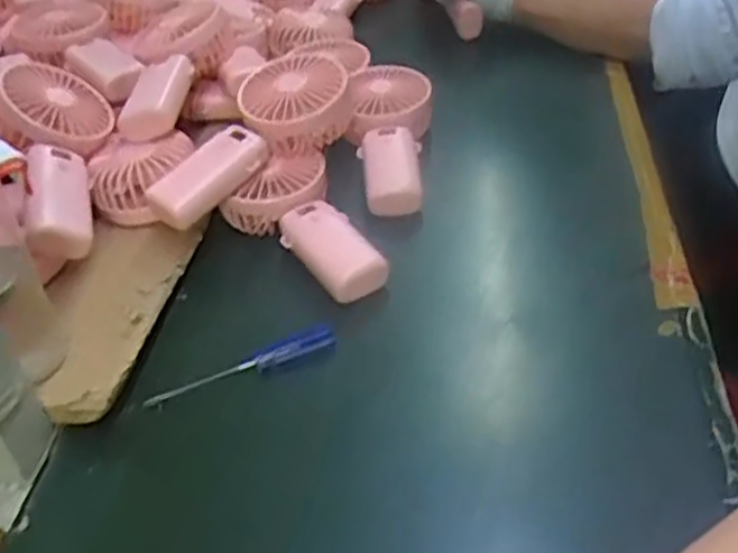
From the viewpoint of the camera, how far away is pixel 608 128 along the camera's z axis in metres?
0.807

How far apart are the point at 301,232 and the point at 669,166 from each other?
0.500 metres

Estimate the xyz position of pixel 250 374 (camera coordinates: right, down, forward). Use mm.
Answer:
(-76, 62, 534)

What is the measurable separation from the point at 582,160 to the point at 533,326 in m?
0.391

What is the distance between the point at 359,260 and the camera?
0.570 m

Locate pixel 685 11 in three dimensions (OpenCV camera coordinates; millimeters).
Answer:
(290, -243, 747)

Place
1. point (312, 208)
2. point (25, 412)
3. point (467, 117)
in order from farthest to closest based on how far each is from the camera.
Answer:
point (467, 117) → point (312, 208) → point (25, 412)

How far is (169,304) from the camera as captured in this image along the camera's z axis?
1.922ft

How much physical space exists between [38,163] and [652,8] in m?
0.541

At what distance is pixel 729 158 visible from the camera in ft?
2.974

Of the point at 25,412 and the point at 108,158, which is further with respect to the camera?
the point at 108,158

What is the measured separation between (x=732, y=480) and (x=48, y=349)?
1.344 feet

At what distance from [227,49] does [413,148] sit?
0.626 ft

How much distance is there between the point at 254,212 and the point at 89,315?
141 mm

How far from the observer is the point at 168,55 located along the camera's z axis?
27.36 inches

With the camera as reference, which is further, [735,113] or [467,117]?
[467,117]

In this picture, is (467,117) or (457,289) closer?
(457,289)

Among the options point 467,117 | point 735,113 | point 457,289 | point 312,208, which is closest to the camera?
point 457,289

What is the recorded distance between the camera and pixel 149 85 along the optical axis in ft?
2.168

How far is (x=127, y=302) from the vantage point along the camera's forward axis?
56.8 cm

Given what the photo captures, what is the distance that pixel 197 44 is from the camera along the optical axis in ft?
2.299

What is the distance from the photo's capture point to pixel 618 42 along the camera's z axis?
2.587 feet

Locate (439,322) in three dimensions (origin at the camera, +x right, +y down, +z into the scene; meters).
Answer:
(0.046, 0.030, 0.538)
